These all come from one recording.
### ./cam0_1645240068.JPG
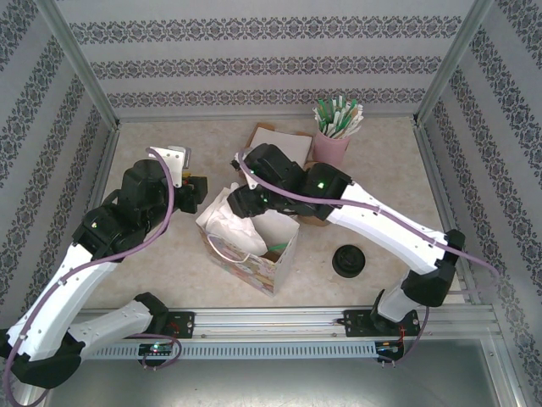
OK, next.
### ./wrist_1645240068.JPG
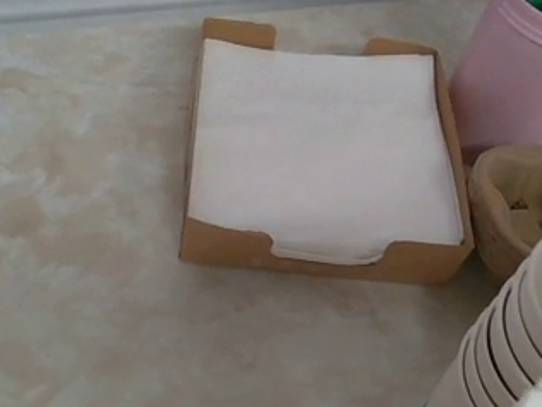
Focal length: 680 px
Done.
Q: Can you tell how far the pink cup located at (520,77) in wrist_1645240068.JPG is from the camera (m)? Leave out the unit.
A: 0.521
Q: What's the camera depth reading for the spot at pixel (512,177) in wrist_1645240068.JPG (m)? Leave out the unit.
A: 0.514
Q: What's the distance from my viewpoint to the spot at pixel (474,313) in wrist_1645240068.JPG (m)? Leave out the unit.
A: 0.510
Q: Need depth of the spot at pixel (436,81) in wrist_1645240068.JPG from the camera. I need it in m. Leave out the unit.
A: 0.577
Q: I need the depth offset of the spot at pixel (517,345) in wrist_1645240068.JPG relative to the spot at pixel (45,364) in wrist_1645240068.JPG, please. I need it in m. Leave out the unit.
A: -0.129
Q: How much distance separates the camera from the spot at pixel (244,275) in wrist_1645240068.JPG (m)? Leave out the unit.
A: 0.499
